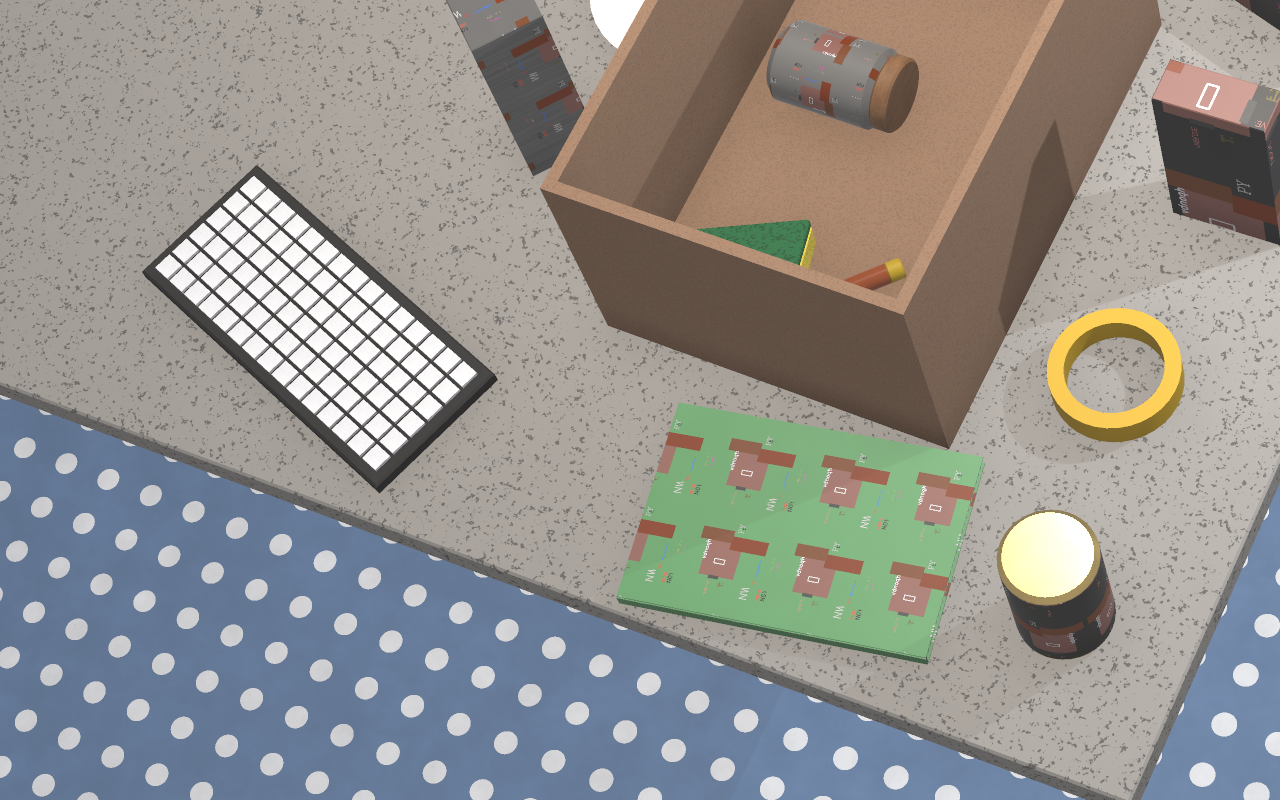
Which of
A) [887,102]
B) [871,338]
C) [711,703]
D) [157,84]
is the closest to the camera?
[871,338]

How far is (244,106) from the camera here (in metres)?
3.073

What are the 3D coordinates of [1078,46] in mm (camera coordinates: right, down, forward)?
(328, -264, 2744)

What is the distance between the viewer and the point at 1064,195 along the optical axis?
2833 mm

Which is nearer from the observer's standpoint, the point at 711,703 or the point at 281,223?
the point at 281,223

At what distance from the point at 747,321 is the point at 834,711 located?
3.003 ft

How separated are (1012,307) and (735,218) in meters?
0.245

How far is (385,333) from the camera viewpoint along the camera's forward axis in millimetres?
2923

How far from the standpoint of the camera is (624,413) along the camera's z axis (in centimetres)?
286.2

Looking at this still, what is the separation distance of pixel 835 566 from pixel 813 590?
0.025 metres

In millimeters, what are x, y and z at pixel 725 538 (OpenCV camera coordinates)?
(65, 105, 2781)

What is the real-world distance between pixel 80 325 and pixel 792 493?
63.2cm

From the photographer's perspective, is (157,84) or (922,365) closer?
(922,365)

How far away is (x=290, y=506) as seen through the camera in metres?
3.821

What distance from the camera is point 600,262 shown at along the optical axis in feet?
9.137

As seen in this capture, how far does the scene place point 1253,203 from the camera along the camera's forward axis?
2.758m

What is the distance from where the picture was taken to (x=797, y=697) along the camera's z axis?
3597 millimetres
